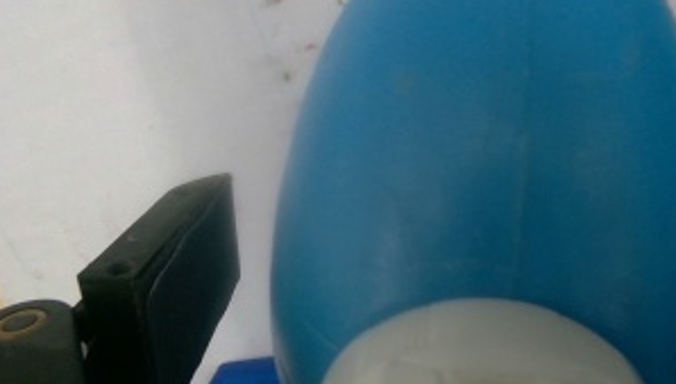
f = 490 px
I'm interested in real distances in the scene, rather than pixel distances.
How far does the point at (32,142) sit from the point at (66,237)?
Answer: 5.4 cm
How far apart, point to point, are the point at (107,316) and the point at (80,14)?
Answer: 19.8 cm
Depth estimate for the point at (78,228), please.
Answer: 26.9 cm
